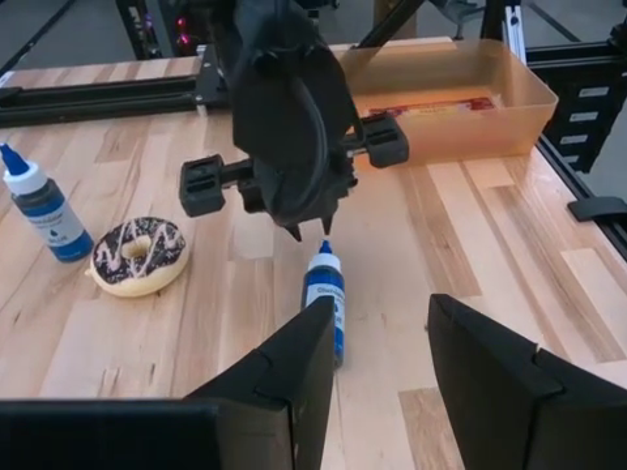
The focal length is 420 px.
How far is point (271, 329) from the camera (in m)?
0.345
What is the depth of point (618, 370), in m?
0.311
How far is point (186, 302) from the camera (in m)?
0.366
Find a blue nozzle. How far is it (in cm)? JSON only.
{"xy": [15, 163], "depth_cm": 33.8}
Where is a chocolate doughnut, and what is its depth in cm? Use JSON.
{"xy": [140, 253], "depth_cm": 37.9}
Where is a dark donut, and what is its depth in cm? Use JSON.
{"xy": [116, 268], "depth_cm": 35.4}
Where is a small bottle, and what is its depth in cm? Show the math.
Pixel: (38, 197)
Edge pixels: (23, 215), (58, 188)
Apparent size = sqrt((58 - 23)^2 + (215 - 188)^2) = 44 px
Physical size ≈ 3.6 cm
Depth = focal length * physical size / apparent size = 420 * 3.6 / 44 = 34.4 cm
